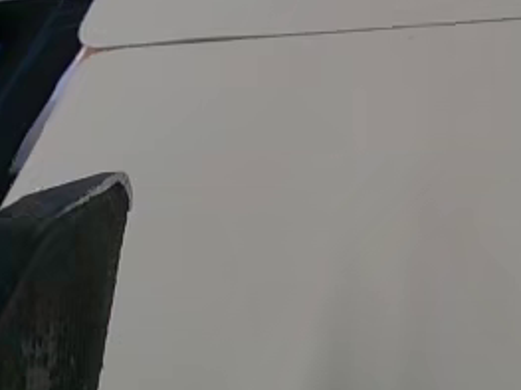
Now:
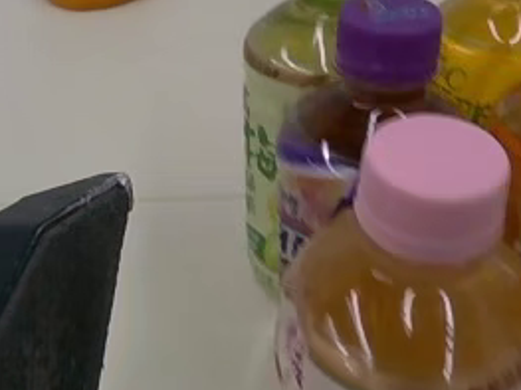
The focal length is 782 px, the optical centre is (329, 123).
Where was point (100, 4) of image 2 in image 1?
out of view
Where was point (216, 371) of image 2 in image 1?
out of view
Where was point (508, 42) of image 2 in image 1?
out of view
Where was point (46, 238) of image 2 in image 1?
on the gripper
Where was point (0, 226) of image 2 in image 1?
on the gripper
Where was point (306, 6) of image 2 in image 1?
out of view
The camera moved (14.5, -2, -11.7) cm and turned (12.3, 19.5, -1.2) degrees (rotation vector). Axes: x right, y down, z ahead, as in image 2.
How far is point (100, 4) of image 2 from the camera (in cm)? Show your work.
Match in image 1: out of view, so can't triangulate
Depth ≈ 57.1 cm
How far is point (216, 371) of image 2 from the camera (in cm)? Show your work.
Match in image 1: out of view, so can't triangulate
Depth ≈ 30.4 cm
